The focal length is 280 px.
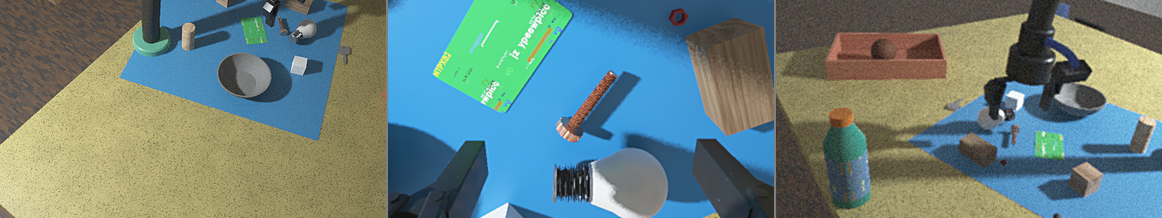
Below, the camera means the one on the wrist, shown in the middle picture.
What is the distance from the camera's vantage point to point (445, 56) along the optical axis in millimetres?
174

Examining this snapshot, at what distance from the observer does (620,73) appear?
189 millimetres

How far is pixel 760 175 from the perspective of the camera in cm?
24.2

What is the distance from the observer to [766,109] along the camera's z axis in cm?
17.7

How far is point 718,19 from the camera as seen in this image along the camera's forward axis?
175mm
